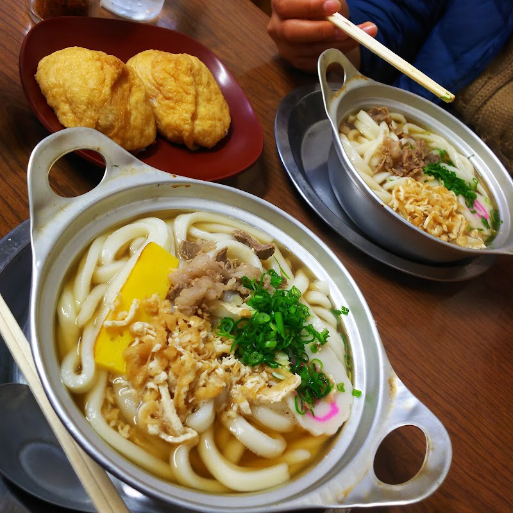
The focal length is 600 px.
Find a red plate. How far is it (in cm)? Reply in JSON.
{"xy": [125, 49], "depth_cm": 44.4}
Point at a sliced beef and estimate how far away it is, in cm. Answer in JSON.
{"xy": [254, 244], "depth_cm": 36.0}
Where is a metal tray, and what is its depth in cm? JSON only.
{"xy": [319, 193], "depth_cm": 45.6}
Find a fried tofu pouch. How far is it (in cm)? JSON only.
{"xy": [98, 95], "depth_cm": 37.1}
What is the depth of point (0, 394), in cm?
30.6
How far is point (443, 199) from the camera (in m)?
0.453
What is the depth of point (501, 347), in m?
0.432
